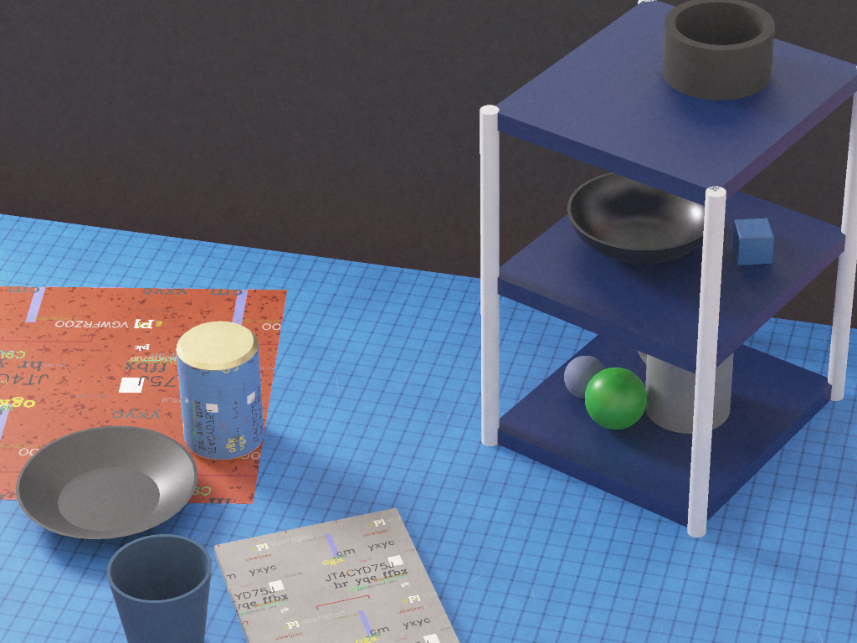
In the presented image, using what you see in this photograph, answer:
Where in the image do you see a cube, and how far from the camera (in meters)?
(753, 241), 2.255 meters

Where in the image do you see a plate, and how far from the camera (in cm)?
(106, 482), 232.3 cm

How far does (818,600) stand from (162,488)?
59.1 cm

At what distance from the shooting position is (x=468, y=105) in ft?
8.527

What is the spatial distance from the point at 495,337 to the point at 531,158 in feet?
1.215

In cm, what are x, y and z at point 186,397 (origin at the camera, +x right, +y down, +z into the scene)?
(-21.9, 6.8, 232.4)

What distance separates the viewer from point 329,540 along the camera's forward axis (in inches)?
88.23

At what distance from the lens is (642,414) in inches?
92.09

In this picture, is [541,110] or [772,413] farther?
[772,413]

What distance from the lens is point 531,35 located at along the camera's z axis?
2.534 m

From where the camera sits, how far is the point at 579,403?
2.387 m

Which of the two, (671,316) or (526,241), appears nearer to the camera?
(671,316)

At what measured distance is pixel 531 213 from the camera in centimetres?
265.4

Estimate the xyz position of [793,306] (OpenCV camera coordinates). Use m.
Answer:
(0.374, -0.016, 2.635)

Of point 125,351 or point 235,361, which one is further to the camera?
point 125,351

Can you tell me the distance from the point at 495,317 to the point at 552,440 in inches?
5.40

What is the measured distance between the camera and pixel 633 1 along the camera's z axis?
2.484 m

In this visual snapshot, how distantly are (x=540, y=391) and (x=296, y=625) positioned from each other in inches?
15.04

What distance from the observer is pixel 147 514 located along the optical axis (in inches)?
89.97
